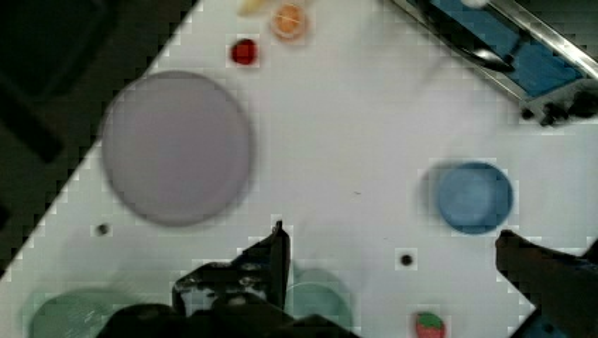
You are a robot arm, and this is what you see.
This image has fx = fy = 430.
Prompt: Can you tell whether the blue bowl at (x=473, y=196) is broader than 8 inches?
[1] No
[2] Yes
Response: 1

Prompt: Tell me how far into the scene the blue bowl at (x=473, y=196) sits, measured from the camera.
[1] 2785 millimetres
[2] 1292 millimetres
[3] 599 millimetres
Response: 3

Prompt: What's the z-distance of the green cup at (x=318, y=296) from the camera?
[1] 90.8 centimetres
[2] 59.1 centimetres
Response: 2

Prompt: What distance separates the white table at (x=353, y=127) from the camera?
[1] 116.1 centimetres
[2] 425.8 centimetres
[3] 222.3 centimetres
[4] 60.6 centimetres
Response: 4

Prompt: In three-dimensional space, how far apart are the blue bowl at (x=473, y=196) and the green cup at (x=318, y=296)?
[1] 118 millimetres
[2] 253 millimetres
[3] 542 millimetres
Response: 2

